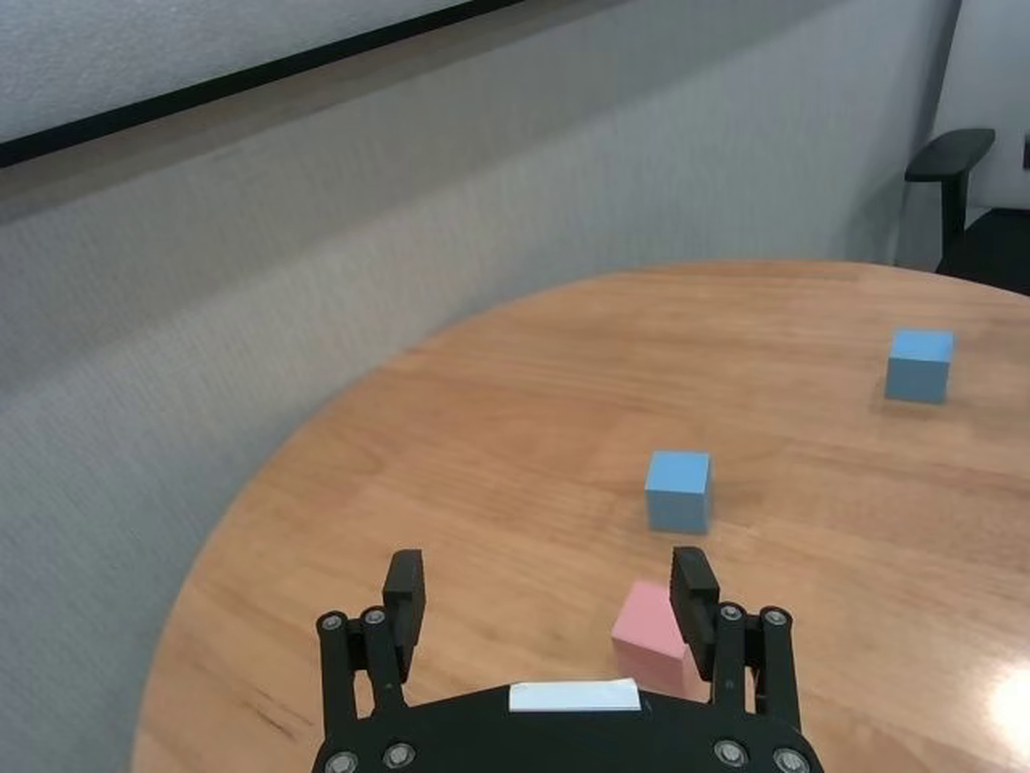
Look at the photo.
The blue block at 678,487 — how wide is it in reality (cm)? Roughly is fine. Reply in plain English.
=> Maybe 3 centimetres.
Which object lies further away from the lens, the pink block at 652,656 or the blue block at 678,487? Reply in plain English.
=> The blue block, by depth.
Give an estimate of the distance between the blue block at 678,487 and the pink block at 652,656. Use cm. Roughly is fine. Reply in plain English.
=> About 9 centimetres apart.
